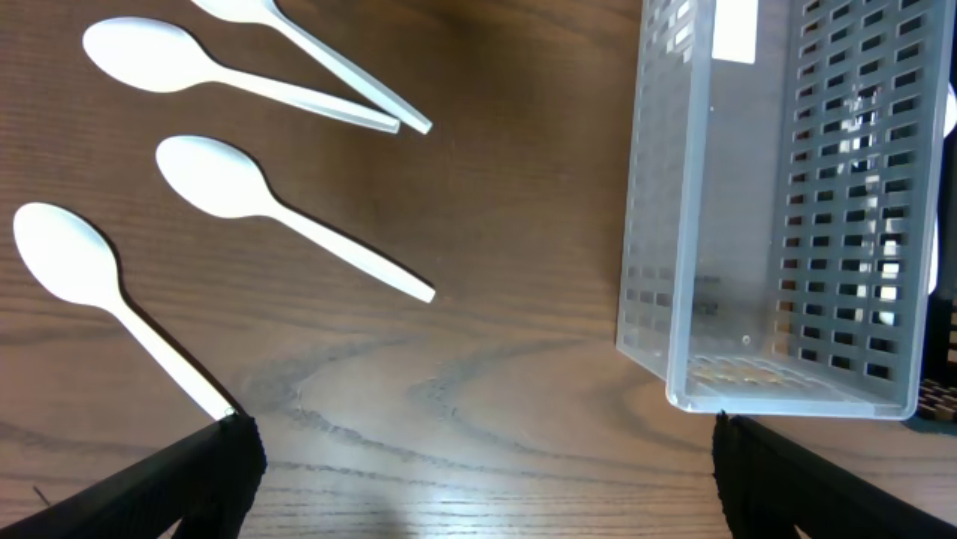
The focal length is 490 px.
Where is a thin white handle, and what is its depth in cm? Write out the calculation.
Pixel: (344, 247)
Endpoints: (275, 209), (432, 297)
Size in the image = sqrt((432 - 275)^2 + (297 - 209)^2) = 180 px
True size: about 10.0 cm
Distance = focal length * true size / size in the image = 490 * 10.0 / 180 = 27.2 cm
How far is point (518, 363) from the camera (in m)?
0.29
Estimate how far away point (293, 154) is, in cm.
27.0
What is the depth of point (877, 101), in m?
0.26
